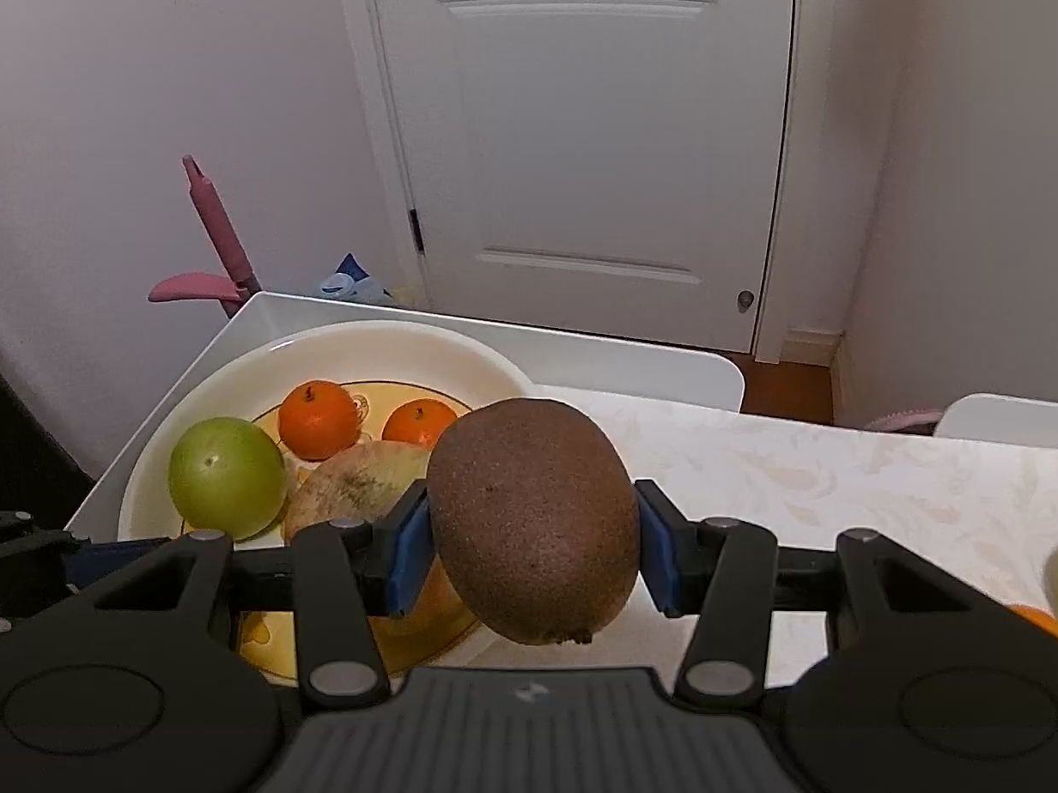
Jaw opening for the brown kiwi near (x=534, y=518), in inches? Reply in plain English. In reality, the brown kiwi near (x=534, y=518) is 1.6 inches wide.
Depth comparison between the brown kiwi near (x=534, y=518) and the bowl near (x=452, y=351): which is farther? Reply in plain English. Of the two, the brown kiwi near (x=534, y=518) and the bowl near (x=452, y=351), the farther is the bowl.
